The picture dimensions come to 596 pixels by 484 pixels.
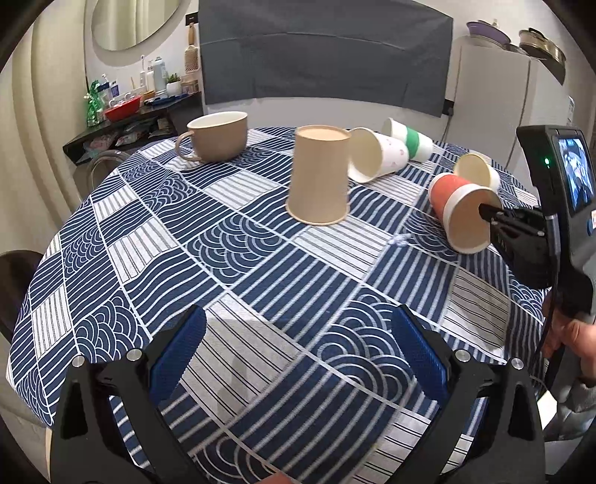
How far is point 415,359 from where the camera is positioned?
0.263ft

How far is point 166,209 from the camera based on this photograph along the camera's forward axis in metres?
0.25

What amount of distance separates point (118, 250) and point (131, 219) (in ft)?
0.18

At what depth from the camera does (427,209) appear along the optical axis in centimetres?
26.3

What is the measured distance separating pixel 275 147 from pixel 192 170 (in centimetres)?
15.4

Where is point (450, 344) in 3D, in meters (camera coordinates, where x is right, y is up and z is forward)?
(0.119, -0.079, 0.136)

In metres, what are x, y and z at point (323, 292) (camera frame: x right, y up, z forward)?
(0.020, -0.039, 0.174)

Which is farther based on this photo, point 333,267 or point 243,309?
point 333,267

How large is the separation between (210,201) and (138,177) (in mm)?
194

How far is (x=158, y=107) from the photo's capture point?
614 millimetres

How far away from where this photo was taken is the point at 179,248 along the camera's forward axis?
203 millimetres

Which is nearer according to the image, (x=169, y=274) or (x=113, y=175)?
(x=169, y=274)

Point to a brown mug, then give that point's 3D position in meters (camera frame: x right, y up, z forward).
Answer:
(220, 136), at (-0.114, 0.158, 0.302)

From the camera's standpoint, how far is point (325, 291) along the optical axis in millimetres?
175

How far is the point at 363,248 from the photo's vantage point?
0.21 m

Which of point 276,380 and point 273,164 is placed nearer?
point 276,380

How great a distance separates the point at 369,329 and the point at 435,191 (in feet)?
0.59

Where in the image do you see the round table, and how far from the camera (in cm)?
(242,261), 19.5 cm

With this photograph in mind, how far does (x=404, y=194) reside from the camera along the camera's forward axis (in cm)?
28.5
